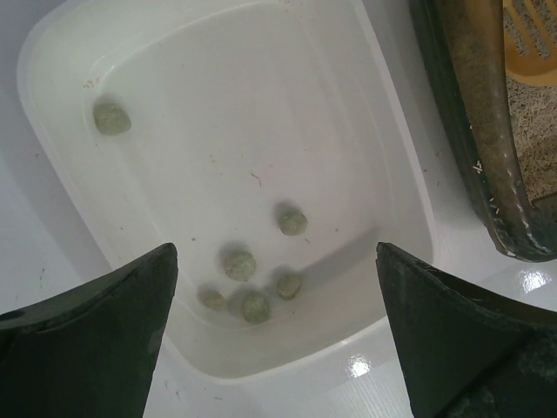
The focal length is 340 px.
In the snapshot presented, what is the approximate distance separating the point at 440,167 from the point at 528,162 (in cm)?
10.0

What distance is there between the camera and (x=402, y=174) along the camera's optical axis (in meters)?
0.346

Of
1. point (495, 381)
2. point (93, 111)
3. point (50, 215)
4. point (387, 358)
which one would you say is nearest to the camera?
point (495, 381)

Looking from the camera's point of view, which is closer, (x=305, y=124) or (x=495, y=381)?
(x=495, y=381)

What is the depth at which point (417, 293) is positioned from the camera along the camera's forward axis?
10.6 cm

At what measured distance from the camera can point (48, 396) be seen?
0.069m

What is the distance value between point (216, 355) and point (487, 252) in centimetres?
34.4

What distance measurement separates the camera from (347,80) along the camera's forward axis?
0.347 metres

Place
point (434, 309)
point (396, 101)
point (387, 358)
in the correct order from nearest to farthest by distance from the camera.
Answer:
point (434, 309) < point (396, 101) < point (387, 358)

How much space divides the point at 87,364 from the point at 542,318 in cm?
10.0

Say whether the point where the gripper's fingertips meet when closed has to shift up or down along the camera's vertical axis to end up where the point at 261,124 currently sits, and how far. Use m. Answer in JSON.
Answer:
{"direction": "up", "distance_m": 0.106}

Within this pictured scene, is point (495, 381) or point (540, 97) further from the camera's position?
point (540, 97)

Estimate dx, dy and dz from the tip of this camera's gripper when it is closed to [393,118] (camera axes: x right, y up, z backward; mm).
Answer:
(103, 100, -153)

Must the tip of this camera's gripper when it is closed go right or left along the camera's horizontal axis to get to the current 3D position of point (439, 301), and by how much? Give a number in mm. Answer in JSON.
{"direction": "right", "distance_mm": 45}

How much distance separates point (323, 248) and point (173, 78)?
9.38 inches

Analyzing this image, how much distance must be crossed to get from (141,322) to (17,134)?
0.323 metres

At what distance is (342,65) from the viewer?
0.343 m

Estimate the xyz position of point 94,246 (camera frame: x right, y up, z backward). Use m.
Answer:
(-0.200, -0.039, -0.360)

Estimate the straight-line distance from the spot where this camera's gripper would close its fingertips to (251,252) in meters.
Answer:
0.233

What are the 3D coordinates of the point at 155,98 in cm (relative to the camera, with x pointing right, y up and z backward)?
(-12.4, 10.9, -33.3)

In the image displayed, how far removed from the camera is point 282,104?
0.349m

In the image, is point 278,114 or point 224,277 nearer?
point 278,114

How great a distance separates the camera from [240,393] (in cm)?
41.9

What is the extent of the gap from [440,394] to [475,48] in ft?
0.952

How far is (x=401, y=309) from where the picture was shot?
0.120 metres

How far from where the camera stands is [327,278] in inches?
15.55

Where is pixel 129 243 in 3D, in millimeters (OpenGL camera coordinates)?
(-159, -35, -354)
